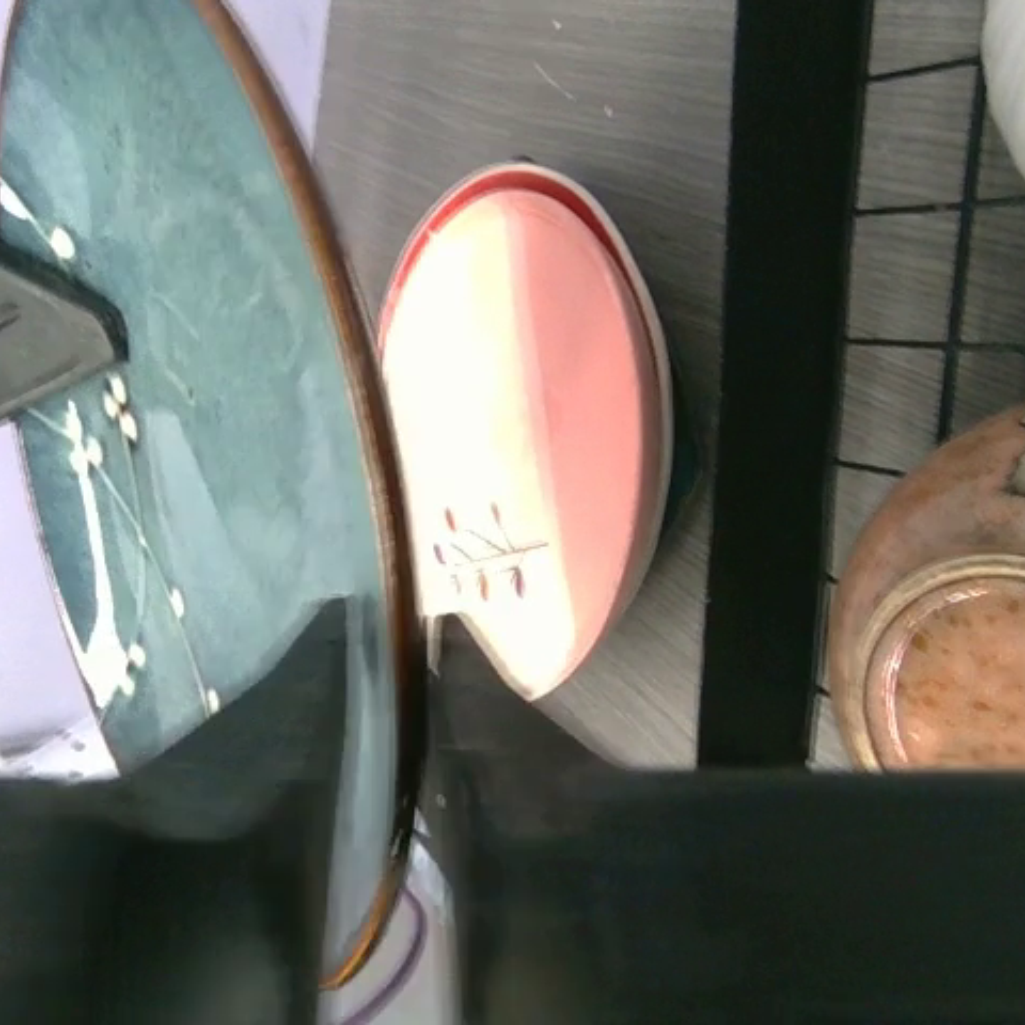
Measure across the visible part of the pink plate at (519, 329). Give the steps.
Actual size ≈ 20.7 cm
Opposite edges: (491, 167), (576, 668)
Size in the image = sqrt((576 - 491)^2 + (668 - 167)^2) = 508 px
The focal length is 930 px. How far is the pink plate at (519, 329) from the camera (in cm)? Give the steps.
Distance from the camera = focal length * actual size / size in the image = 930 * 20.7 / 508 = 37.9 cm
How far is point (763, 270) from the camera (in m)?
0.246
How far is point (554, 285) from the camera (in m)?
0.344
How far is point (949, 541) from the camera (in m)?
0.181
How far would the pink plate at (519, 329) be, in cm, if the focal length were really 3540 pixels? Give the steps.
Distance from the camera = focal length * actual size / size in the image = 3540 * 20.7 / 508 = 144.2 cm
